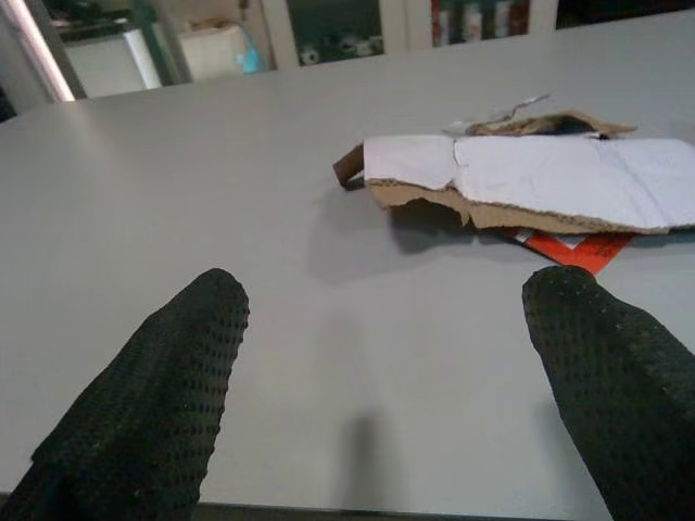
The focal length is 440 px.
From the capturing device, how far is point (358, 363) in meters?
0.198

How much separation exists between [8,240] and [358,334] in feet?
1.052

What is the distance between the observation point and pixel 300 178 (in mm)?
363

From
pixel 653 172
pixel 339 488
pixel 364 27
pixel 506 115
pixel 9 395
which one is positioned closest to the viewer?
pixel 339 488

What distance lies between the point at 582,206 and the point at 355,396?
0.165 meters

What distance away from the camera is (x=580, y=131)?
318mm

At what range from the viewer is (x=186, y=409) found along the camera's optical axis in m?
0.068

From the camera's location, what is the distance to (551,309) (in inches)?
3.46

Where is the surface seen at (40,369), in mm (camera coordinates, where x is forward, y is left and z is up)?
(225, 161, -56)

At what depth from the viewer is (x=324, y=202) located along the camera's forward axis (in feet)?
1.057

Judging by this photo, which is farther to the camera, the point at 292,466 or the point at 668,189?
the point at 668,189

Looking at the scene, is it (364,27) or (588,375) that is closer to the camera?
(588,375)

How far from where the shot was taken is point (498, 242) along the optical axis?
255 mm

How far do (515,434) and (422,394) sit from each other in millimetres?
37

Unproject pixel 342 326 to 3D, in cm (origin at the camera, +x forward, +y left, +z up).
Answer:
(21.8, 0.5, -3.2)

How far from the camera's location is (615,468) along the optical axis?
0.225ft

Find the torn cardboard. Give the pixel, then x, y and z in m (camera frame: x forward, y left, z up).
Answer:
(521, 179), at (0.269, -0.103, 0.049)

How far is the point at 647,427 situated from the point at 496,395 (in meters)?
0.118
